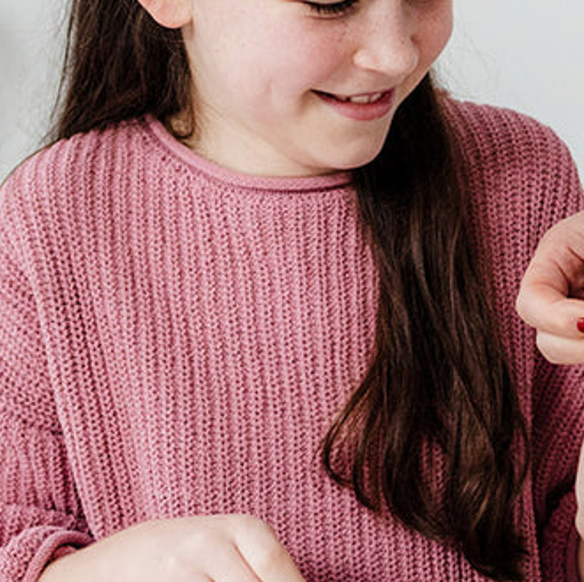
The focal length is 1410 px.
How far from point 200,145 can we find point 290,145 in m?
0.11

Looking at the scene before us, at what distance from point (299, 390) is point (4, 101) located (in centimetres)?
89

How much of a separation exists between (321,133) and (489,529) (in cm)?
32

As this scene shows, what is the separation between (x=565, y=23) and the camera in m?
1.75

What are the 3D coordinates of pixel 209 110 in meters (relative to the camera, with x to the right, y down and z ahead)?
(-0.07, -0.15, 1.15)

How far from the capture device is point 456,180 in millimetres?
1116

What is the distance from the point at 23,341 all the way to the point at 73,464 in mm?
101

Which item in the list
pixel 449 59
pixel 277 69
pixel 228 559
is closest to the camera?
pixel 228 559

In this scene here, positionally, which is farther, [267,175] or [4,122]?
[4,122]

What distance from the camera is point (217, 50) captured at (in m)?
1.02

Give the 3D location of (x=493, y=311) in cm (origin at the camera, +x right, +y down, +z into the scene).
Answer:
(16, 2, 111)

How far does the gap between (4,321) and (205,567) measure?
346 millimetres

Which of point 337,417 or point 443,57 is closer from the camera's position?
point 337,417

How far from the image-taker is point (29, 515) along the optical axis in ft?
3.40

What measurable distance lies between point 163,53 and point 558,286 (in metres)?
0.44

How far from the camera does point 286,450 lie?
1090 millimetres

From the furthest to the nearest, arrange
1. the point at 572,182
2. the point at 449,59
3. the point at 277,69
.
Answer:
1. the point at 449,59
2. the point at 572,182
3. the point at 277,69

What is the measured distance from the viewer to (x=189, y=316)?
43.6 inches

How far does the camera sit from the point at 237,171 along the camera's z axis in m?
1.13

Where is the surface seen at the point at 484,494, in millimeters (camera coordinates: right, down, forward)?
(144, 153, 1056)

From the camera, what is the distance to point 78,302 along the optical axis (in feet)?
3.61

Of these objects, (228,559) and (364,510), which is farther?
(364,510)

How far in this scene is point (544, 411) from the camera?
114 centimetres
